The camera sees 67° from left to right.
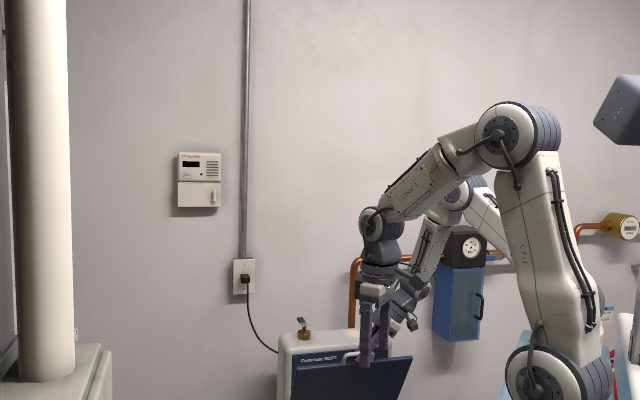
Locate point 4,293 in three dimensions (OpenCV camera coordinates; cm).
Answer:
(-38.4, 11.4, 59.4)

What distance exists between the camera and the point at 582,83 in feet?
6.145

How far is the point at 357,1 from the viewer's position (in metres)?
1.583

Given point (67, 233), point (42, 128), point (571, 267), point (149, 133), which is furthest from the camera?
point (149, 133)

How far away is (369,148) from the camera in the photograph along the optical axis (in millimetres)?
1661

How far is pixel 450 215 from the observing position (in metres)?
1.169

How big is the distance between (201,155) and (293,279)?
513mm

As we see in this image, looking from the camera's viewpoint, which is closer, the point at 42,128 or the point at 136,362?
the point at 42,128

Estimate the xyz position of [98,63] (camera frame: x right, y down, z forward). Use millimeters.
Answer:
(-633, -390, 1394)

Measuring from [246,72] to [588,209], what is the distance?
144.9cm

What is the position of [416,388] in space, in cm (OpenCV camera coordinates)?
(36.3, 71.0, 183.8)

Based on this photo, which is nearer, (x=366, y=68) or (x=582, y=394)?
(x=582, y=394)

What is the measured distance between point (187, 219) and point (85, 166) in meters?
0.328

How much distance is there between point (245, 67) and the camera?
4.894 feet

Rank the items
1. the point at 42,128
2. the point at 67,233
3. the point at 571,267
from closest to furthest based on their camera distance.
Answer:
the point at 42,128, the point at 67,233, the point at 571,267

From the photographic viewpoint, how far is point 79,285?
4.775 feet

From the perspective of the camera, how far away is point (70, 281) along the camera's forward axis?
0.586 m

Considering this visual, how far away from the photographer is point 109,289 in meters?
1.481

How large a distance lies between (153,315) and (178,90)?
2.296 feet

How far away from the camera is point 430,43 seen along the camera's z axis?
1674 mm

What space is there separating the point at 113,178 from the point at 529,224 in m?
1.199

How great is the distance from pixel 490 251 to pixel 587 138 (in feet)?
2.065
